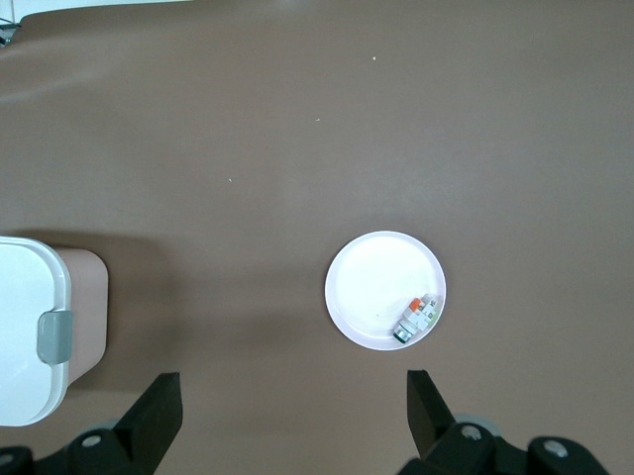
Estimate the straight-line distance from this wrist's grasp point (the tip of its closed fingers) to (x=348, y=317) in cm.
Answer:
44.7

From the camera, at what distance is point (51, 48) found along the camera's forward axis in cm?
61.4

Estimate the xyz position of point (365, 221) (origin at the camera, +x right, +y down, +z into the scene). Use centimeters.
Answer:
(7.2, -2.8, 60.2)

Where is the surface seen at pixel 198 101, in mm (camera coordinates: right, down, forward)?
(-192, -219, 607)

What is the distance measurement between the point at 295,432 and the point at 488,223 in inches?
17.90

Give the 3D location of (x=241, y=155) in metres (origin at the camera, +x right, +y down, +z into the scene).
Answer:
(-0.124, -0.132, 0.607)

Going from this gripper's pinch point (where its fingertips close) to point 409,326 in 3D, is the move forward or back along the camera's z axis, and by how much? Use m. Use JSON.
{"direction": "forward", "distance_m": 0.412}

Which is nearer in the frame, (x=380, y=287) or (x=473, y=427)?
(x=473, y=427)

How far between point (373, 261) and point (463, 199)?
169 millimetres

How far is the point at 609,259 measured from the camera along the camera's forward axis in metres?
0.587

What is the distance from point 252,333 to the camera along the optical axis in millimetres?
615

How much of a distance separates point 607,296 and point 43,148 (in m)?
0.930

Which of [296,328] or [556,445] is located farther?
[296,328]

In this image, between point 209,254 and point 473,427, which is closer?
point 473,427

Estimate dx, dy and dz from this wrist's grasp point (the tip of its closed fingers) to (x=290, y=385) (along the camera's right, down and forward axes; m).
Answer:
(-0.035, 0.176, 0.452)

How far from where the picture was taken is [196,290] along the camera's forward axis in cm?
61.7

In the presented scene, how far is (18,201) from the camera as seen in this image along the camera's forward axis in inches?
24.59

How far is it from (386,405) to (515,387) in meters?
0.205

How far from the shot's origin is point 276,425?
61.8 cm

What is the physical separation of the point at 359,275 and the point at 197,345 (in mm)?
285

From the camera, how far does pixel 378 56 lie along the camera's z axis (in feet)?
1.943

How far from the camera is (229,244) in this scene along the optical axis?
613mm

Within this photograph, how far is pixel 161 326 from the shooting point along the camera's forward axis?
0.621 metres

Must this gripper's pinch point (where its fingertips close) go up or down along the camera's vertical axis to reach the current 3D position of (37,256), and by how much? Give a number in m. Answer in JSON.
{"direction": "up", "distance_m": 0.038}

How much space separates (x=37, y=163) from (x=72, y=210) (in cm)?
9.7
